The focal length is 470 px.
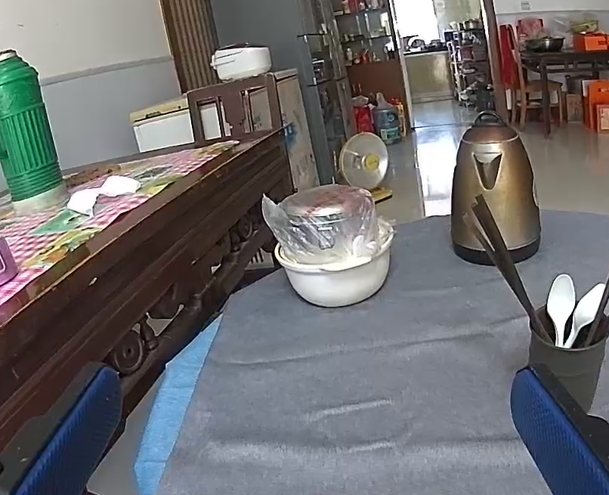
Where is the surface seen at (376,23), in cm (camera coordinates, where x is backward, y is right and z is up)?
(-410.6, 69.6, 217.5)

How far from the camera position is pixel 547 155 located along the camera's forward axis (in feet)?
9.858

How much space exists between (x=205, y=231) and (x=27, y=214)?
1.209 feet

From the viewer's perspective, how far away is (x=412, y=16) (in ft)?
13.665

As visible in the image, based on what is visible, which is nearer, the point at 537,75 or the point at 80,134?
the point at 80,134

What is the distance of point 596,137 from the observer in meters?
3.160

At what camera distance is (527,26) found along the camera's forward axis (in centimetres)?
366.7

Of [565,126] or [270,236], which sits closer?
[270,236]

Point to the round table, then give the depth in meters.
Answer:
[389,471], 0.390 meters

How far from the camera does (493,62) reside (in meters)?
3.992

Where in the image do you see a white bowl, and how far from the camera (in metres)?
(335,273), 0.626 metres

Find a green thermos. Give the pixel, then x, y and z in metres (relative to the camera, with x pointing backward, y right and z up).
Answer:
[19,127], at (-0.735, -0.538, 0.221)

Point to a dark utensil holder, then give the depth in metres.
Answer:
[569,363], 0.352 metres

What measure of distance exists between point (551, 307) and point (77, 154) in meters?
1.790

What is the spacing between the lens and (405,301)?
65.1 centimetres

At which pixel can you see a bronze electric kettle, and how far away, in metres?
[495,190], 0.648 metres

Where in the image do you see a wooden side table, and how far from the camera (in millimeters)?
[72, 305], 451 millimeters

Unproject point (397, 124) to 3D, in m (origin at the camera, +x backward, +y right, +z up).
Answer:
(-4.125, 0.859, 1.133)

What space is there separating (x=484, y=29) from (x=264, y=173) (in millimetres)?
3994

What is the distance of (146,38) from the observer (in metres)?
2.149

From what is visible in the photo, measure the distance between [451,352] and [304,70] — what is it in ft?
8.467

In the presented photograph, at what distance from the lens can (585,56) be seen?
3161 mm

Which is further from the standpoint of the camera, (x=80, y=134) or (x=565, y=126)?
(x=565, y=126)
